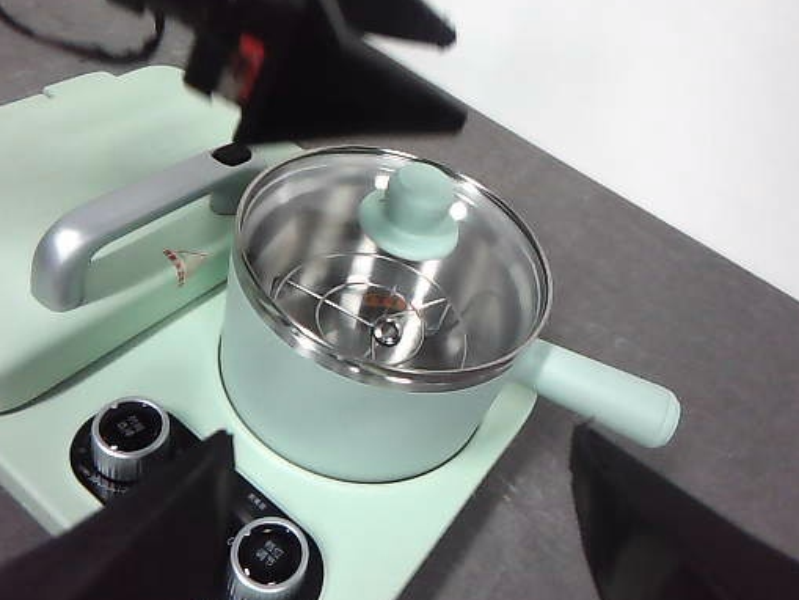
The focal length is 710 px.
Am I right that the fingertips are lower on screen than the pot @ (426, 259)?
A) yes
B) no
A
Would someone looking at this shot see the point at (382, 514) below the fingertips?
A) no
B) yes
B
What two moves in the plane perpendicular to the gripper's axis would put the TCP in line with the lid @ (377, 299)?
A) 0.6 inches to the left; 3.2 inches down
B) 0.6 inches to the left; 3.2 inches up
A
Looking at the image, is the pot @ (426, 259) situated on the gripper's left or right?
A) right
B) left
A
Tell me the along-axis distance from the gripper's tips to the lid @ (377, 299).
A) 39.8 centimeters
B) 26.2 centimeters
B
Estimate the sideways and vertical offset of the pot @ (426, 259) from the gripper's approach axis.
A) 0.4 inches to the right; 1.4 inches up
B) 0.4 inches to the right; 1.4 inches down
B
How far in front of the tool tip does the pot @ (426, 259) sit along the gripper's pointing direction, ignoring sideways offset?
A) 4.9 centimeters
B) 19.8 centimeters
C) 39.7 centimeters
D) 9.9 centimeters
B
